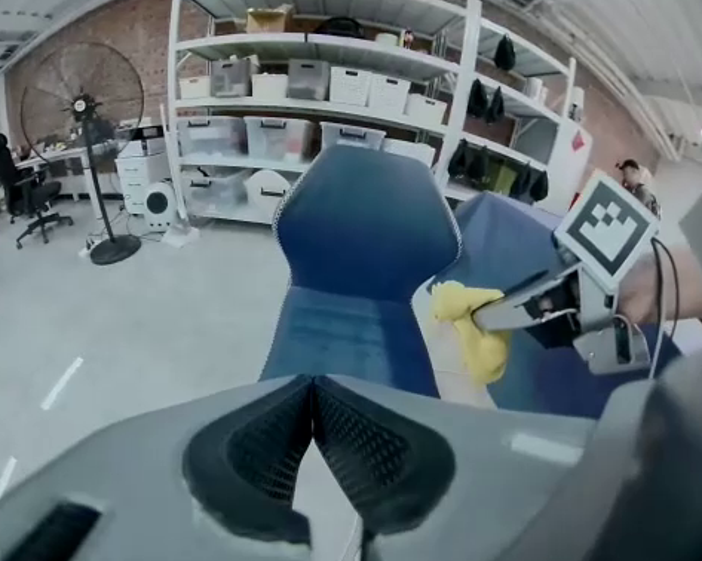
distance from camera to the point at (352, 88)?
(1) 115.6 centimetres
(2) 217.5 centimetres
(1) 115.6 centimetres
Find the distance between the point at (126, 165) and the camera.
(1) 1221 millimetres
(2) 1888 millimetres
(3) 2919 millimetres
(1) 1221 millimetres
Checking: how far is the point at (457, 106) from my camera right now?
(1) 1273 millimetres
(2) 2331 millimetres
(1) 1273 millimetres
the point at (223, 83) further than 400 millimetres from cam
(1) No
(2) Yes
(2) Yes
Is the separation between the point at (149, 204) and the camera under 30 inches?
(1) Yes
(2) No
(2) No
